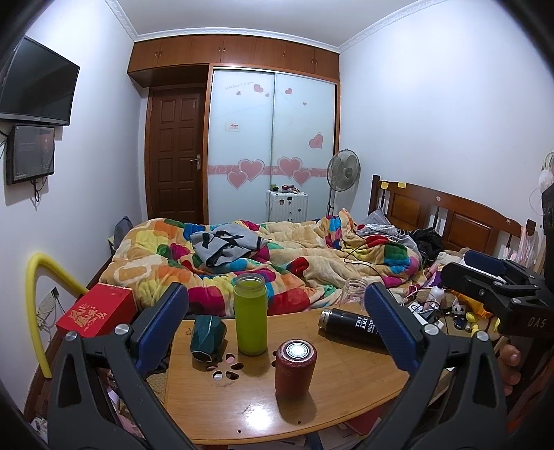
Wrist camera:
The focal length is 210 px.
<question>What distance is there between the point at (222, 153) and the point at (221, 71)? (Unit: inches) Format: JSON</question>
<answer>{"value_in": 39.0}</answer>
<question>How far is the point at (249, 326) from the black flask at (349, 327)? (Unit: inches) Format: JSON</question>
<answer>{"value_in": 8.9}</answer>
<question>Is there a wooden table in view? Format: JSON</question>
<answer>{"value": true}</answer>
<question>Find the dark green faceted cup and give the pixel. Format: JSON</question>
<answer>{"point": [207, 337]}</answer>
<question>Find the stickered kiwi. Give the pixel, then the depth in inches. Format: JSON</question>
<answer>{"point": null, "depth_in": null}</answer>
